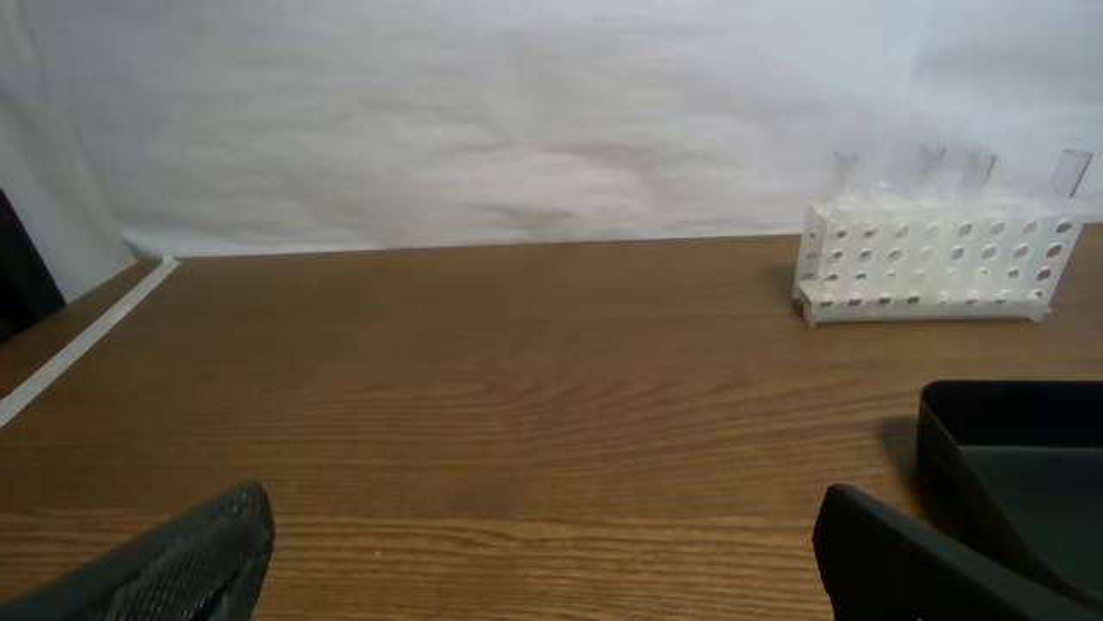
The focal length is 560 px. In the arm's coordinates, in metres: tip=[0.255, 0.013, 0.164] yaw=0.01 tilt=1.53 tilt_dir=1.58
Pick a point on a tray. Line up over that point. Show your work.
Tray: pixel (1017, 452)
Going straight down, the gripper lands: below the image
Error right in the image: about 0.250 m
Error up in the image: about 0.188 m
Image right, in the arm's axes = (cos(yaw), sin(yaw)) = (cos(0.01), sin(0.01)) = (1.000, 0.010)
Image up, in the arm's axes = (-sin(yaw), cos(yaw)) = (-0.010, 1.000)
Move = error right * image right + error up * image up = 0.250 * (1.000, 0.010) + 0.188 * (-0.010, 1.000) = (0.248, 0.191) m
Target = tip + move = (0.255, 0.013) + (0.248, 0.191) = (0.503, 0.204) m
Length of the move = sqrt(0.248^2 + 0.191^2) = 0.313 m
Lined up to begin with (within 0.02 m)? 0.313 >= 0.02, so no
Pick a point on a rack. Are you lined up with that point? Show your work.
Rack: pixel (933, 261)
Going straight down, the gripper lands: below the image
Error right in the image: about 0.263 m
Error up in the image: about 0.327 m
Image right, in the arm's axes = (cos(yaw), sin(yaw)) = (cos(0.01), sin(0.01)) = (1.000, 0.010)
Image up, in the arm's axes = (-sin(yaw), cos(yaw)) = (-0.010, 1.000)
Move = error right * image right + error up * image up = 0.263 * (1.000, 0.010) + 0.327 * (-0.010, 1.000) = (0.260, 0.330) m
Target = tip + move = (0.255, 0.013) + (0.260, 0.330) = (0.515, 0.343) m
Length of the move = sqrt(0.260^2 + 0.330^2) = 0.420 m
Lined up (within 0.02 m)? 0.420 >= 0.02, so no
